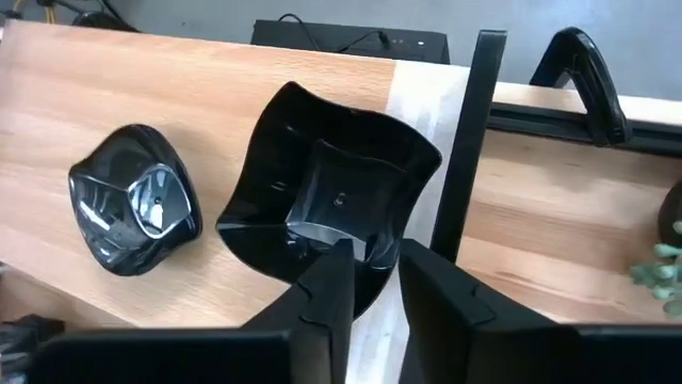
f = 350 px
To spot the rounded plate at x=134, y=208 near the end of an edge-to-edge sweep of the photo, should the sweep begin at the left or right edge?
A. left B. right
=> B
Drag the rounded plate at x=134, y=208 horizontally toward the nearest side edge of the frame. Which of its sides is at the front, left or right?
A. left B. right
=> A
